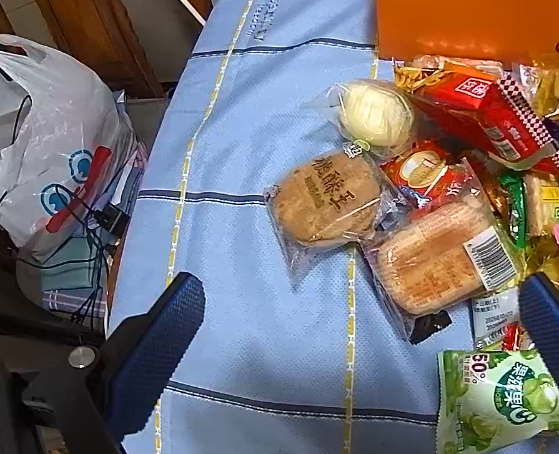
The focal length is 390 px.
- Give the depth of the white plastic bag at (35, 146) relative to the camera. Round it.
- 50 centimetres.
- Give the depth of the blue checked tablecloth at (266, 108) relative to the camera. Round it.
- 34 centimetres.
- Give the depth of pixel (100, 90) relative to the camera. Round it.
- 59 centimetres.
